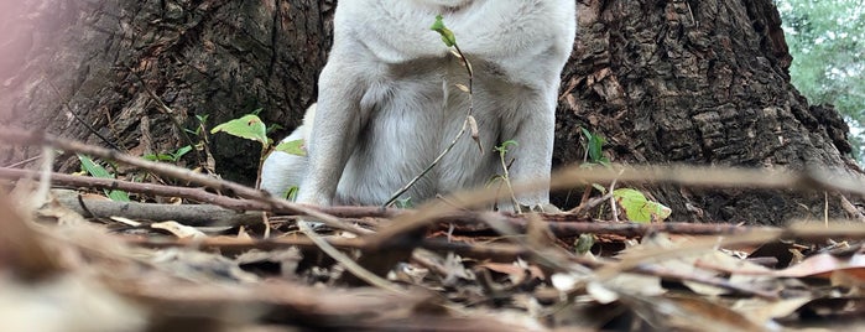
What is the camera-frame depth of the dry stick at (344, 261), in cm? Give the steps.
Edges: (296, 221), (402, 293)
Physical span across the line of sight ~ 5.2 cm
Span in the image = sqrt((402 - 296)**2 + (293 - 221)**2) = 128 px
Focal length ~ 1860 px
Distance = focal length * physical span / span in the image = 1860 * 5.2 / 128 = 75.6 cm
